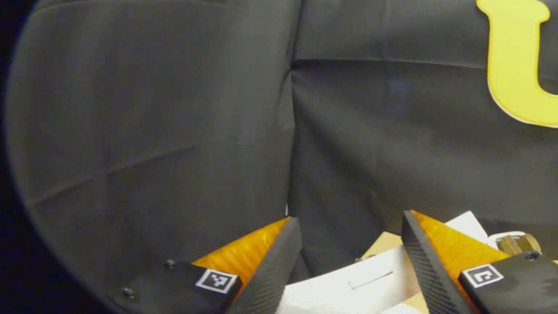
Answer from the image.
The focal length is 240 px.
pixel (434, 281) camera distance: 71 millimetres.
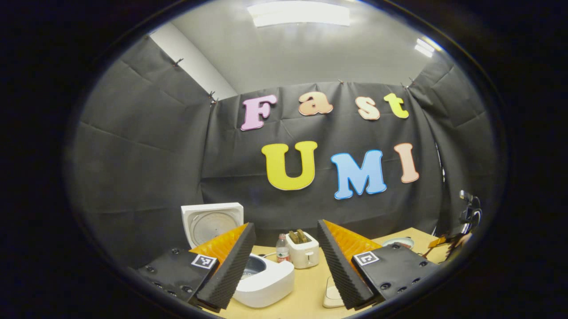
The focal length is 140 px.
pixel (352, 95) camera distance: 922 millimetres.
